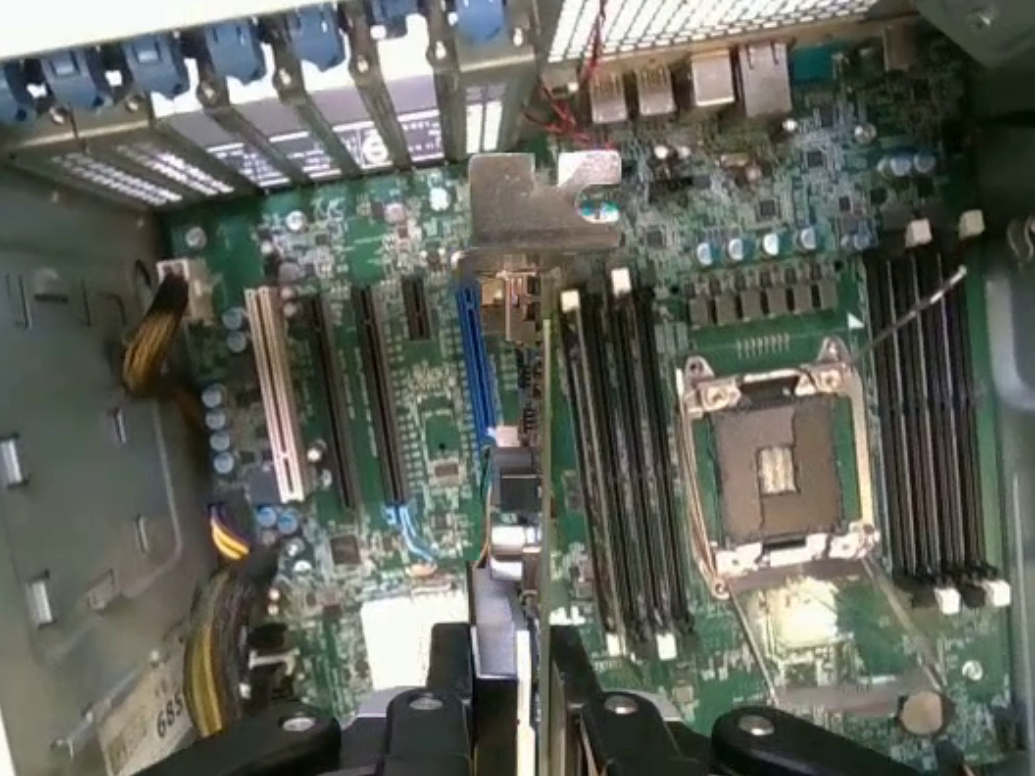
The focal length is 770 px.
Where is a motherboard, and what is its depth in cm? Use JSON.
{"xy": [755, 398], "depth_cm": 31.2}
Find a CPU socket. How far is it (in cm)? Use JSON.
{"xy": [773, 441], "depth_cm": 31.3}
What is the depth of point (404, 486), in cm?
31.6
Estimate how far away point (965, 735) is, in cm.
32.7
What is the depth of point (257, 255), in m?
0.31
